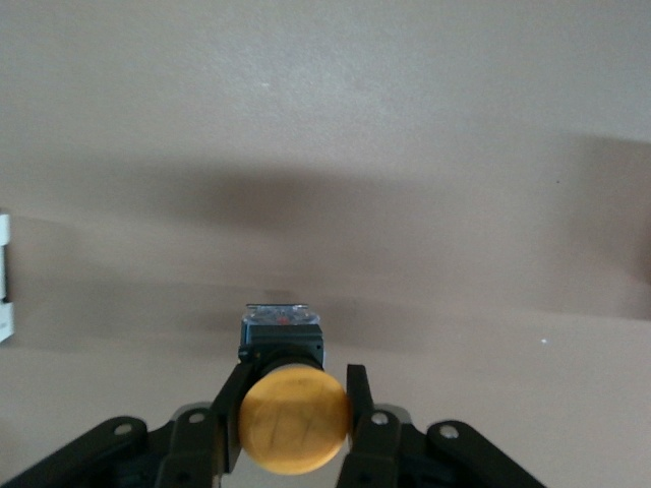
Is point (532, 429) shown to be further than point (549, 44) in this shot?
Yes

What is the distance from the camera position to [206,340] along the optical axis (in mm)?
239

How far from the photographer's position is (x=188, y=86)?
20.3cm

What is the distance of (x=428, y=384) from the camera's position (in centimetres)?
26.1

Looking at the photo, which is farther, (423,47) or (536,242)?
(536,242)

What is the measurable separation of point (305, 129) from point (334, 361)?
0.142m

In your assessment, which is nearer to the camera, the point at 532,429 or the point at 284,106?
the point at 284,106

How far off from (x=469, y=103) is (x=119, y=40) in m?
0.185

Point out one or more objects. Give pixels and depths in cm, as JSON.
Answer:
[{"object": "yellow button", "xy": [296, 419], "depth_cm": 12.6}]

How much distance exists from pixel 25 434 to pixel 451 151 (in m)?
0.312

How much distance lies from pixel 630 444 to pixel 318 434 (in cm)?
29.1

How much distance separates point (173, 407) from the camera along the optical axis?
9.81 inches

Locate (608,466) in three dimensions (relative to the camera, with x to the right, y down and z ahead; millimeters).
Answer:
(210, 165, 293)

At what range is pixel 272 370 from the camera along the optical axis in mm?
134

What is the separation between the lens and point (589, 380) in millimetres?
271

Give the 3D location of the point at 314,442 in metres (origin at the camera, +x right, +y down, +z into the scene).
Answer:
(-0.004, 0.064, 0.127)

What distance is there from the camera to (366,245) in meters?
0.233

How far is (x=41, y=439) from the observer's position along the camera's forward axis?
9.74 inches
